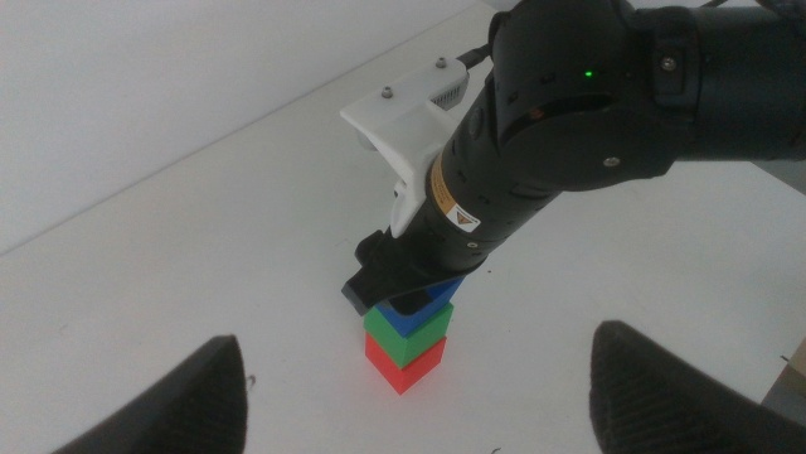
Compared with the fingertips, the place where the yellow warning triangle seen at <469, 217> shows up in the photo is higher.
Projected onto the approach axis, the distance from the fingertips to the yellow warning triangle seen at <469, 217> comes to 5.9 inches.
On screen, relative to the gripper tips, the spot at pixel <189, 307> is higher.
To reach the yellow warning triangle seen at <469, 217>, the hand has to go right.
